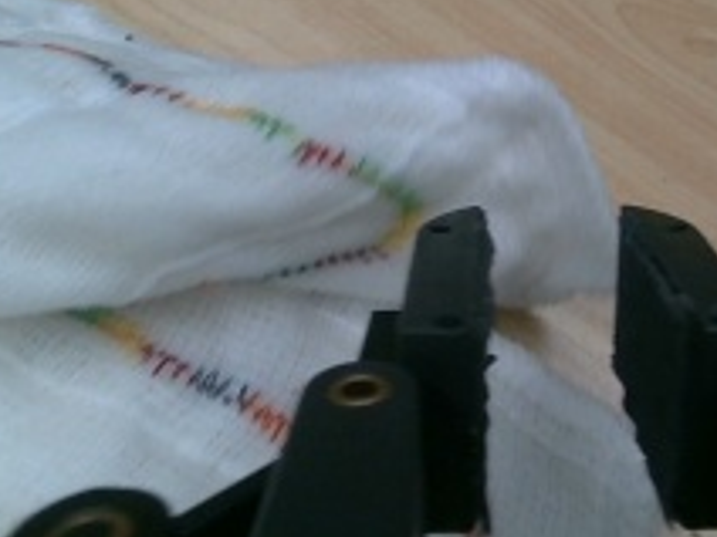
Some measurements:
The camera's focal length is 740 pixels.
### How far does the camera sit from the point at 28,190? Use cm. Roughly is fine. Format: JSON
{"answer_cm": 11}

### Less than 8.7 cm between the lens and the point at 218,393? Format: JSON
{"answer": false}

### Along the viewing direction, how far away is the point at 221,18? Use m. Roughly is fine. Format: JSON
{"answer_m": 0.17}

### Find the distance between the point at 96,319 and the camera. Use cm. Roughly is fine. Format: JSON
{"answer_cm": 12}

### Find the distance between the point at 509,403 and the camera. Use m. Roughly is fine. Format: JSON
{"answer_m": 0.11}

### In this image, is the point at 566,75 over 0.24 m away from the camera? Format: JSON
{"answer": false}

